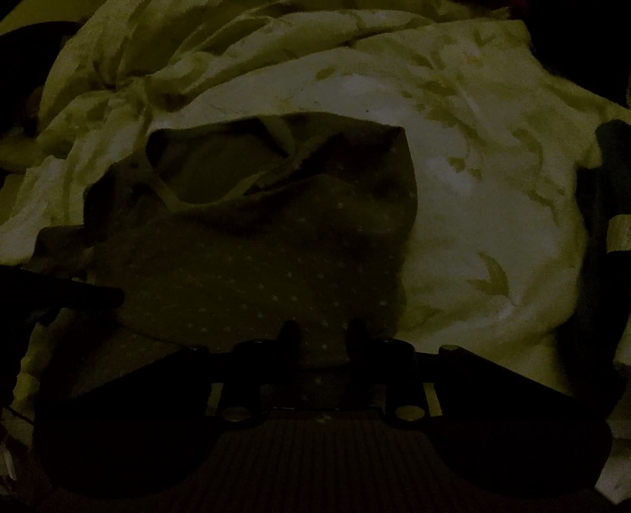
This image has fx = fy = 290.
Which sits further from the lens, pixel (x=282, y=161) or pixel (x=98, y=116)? It would be pixel (x=98, y=116).
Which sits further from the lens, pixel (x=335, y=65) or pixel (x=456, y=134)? It would be pixel (x=335, y=65).
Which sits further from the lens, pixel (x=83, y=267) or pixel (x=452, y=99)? It would be pixel (x=83, y=267).
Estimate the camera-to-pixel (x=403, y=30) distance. 245mm or so.
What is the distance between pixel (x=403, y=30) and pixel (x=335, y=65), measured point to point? They're about 135mm apart.
